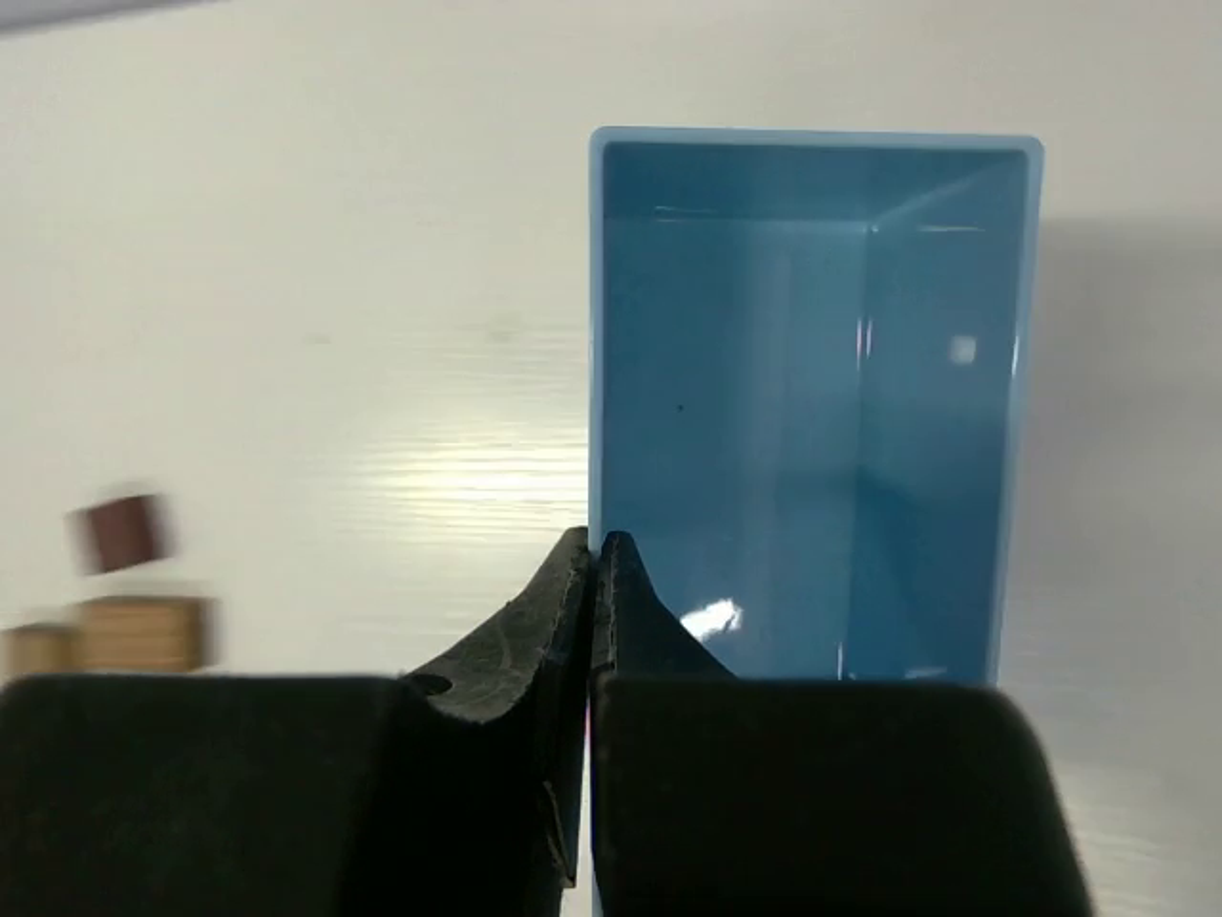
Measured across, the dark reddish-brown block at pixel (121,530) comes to 3.7cm.
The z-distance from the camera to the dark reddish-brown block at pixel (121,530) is 32.5cm.
